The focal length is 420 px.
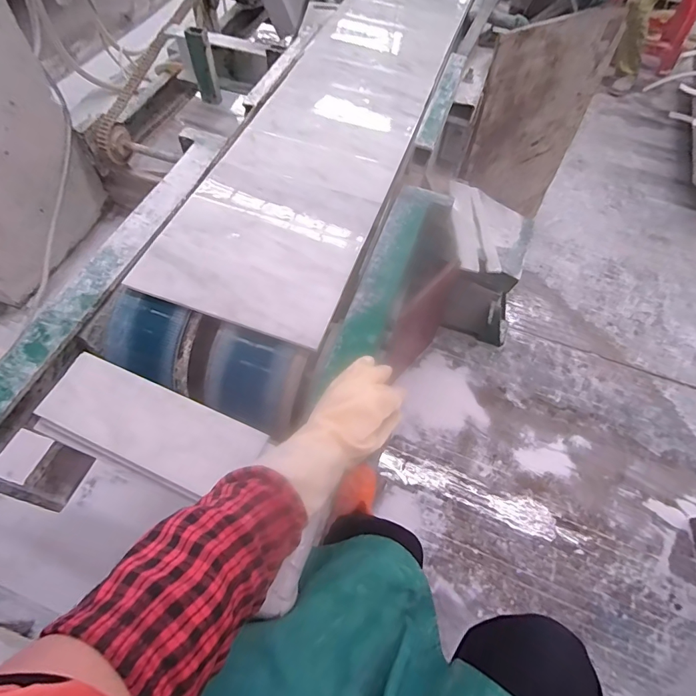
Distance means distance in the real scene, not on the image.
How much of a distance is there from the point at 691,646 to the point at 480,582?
536 mm

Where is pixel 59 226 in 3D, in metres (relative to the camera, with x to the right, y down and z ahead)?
(-0.979, -0.414, 1.424)

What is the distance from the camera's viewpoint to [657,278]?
164.2 cm

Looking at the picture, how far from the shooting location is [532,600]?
42.57 inches

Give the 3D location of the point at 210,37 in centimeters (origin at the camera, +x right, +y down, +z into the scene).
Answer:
(-41.4, -93.5, 126.4)

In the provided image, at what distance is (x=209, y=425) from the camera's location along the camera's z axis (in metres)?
0.56

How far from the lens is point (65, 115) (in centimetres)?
134.4

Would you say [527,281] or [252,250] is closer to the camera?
[252,250]

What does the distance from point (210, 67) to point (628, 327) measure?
166.4cm

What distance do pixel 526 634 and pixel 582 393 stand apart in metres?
1.09

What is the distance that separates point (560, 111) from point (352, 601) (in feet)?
4.99

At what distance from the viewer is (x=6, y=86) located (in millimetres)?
1166

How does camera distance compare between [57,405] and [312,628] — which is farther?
[57,405]

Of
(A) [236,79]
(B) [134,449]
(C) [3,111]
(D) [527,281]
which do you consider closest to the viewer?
(B) [134,449]

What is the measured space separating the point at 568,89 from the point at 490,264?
0.64 meters

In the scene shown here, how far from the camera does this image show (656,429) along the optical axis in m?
1.32

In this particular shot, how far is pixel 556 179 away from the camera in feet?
6.08

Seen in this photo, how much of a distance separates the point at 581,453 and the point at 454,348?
496 millimetres

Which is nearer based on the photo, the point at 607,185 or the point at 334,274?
the point at 334,274

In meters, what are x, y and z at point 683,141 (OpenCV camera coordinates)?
(1.629, -1.004, 2.036)

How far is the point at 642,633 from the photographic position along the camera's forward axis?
105.0cm

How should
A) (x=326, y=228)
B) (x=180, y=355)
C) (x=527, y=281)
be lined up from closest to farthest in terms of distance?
(x=180, y=355), (x=326, y=228), (x=527, y=281)

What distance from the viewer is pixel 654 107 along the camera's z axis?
2.15 meters
